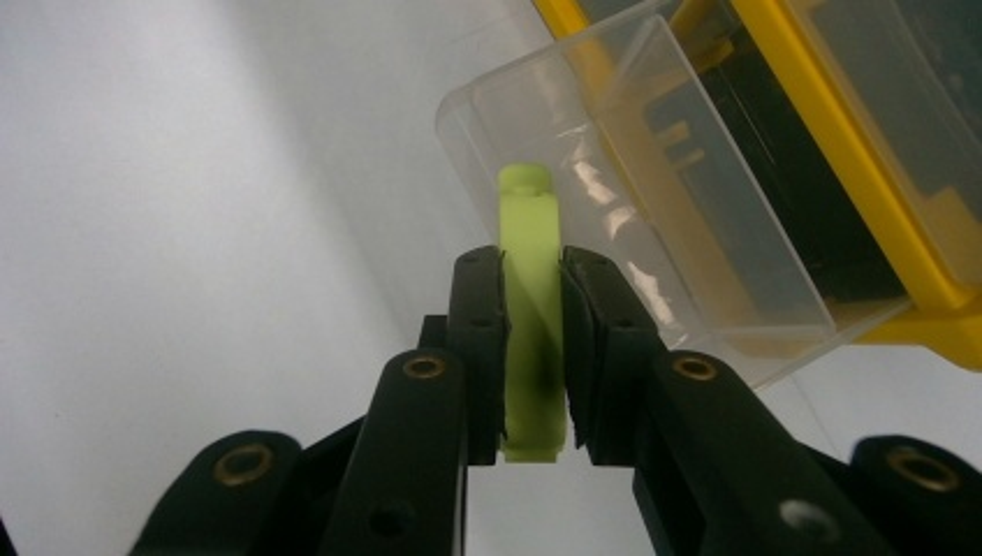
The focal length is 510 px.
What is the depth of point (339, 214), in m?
0.241
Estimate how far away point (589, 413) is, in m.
0.080
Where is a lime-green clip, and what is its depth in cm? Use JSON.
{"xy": [529, 209], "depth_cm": 9.6}
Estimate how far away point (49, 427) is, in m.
0.218
